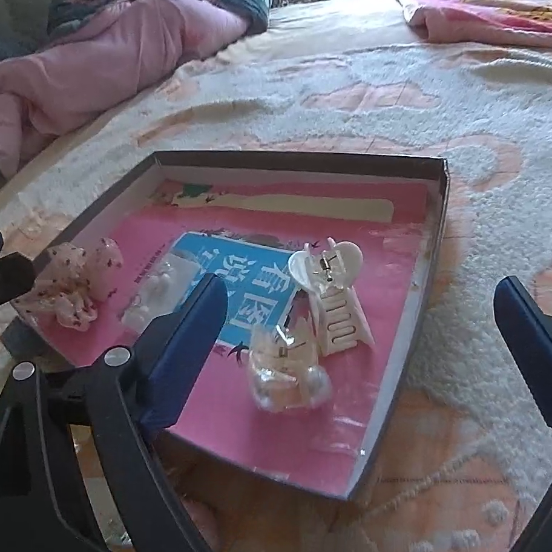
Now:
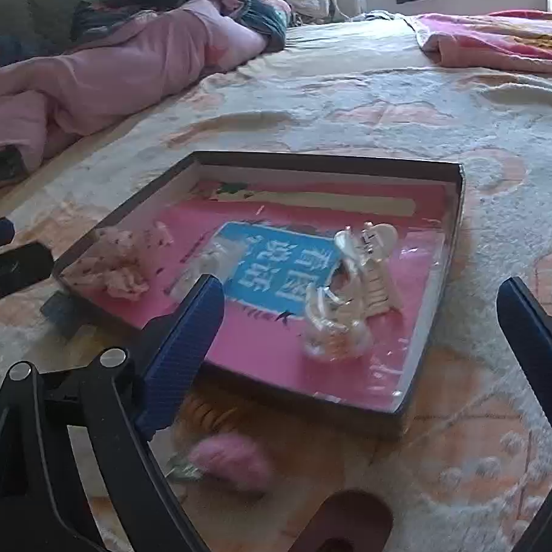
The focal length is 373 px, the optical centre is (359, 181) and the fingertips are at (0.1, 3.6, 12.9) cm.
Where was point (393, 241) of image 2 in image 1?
[358, 264]
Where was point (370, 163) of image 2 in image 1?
[342, 160]
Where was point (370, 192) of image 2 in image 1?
[342, 193]
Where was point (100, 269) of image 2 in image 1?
[54, 292]
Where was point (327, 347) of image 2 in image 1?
[277, 398]
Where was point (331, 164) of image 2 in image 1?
[299, 162]
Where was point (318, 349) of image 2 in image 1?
[266, 400]
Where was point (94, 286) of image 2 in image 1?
[45, 314]
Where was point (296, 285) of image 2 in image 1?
[252, 311]
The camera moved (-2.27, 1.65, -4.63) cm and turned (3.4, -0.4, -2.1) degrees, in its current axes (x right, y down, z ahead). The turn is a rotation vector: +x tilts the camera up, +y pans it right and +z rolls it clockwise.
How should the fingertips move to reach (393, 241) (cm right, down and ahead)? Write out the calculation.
Match in image 1: (358, 264)
Lens distortion: small
Corrected for the turn = (358, 264) rotated by (-3.4, 0.4, 2.1) degrees = (357, 288)
Shift in y = 288 - 241 = 47 px
Pixels from centre = 288 - 181 = 107 px
Depth = (focal length * move down - pixels from centre * move ahead) / shift = (373 * 1.65 - 107 * (-4.63)) / 47 = (615.45 - (-495.41)) / 47 = 1110.86 / 47 = 23.6 cm
Right of the camera = (x - centre x) * depth / focal length = (393 - 359) * 23.6 / 373 = 2.2 cm
Down from the camera = (y - centre y) * depth / focal length = (241 - 181) * 23.6 / 373 = 3.8 cm
Offset = (right, down, depth) - fingertips = (2.2, 3.8, 23.6) - (0.1, 3.6, 12.9) = (2.1, 0.2, 10.7) cm
Between the fingers? no
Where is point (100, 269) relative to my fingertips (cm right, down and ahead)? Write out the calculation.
Match in image 1: (54, 292)
Lens distortion: too large to triangulate
Estimated depth ≈ 24.3 cm
Right of the camera ≈ -21.1 cm
Down from the camera ≈ 7.1 cm
Offset = (right, down, depth) - fingertips = (-21.1, 7.1, 24.3) - (0.1, 3.6, 12.9) = (-21.2, 3.5, 11.4) cm
Between the fingers? no
